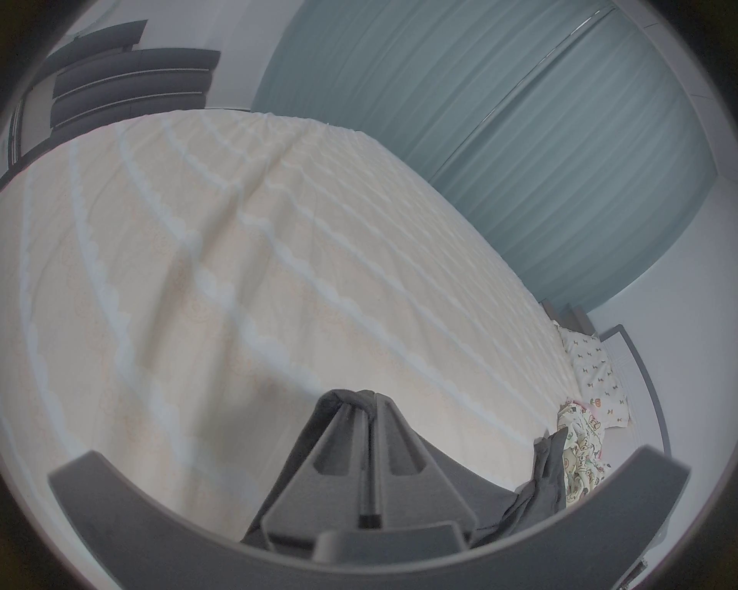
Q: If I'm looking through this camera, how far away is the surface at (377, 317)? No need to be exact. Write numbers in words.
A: eight inches
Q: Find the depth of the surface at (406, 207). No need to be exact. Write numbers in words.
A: eighteen inches
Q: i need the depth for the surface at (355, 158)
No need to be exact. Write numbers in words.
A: nineteen inches
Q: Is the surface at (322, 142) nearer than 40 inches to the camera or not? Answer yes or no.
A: yes
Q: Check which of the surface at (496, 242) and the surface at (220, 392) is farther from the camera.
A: the surface at (496, 242)
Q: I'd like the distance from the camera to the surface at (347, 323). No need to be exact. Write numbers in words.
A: seven inches
